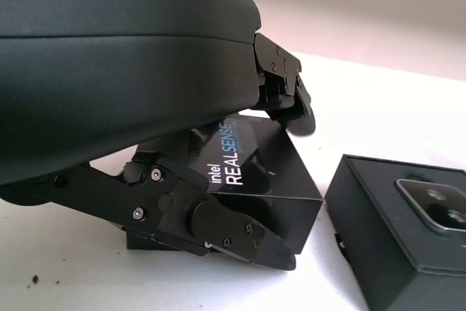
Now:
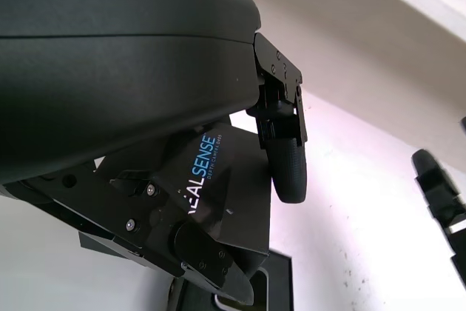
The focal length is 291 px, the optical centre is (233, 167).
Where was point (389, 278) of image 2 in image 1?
out of view
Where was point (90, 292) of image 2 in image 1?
[263, 274]
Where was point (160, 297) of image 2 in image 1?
[340, 258]
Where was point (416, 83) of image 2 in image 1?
out of view
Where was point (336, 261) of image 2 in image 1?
out of view
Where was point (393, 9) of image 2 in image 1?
out of view
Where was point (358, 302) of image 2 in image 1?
out of view
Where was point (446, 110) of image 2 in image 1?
out of view
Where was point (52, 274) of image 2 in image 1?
[206, 266]
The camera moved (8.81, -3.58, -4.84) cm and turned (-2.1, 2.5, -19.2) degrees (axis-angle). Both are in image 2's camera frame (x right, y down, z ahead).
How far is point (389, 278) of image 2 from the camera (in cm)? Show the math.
In image 1: out of view, so can't triangulate
Depth ≈ 31.7 cm
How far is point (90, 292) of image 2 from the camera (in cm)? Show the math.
In image 1: (263, 274)
Lens distortion: small
With the camera's turn undone = (263, 274) rotated by (2.1, -2.5, 19.2) degrees = (216, 264)
Shift in x = 216 - 90 = 126 px
Pixels from centre = 216 - 233 = -17 px
Depth = (focal length * move right - pixels from centre * move ahead) / shift = (291 * 8.81 - (-17) * (-4.84)) / 126 = (2563.71 - 82.28) / 126 = 2481.43 / 126 = 19.7 cm
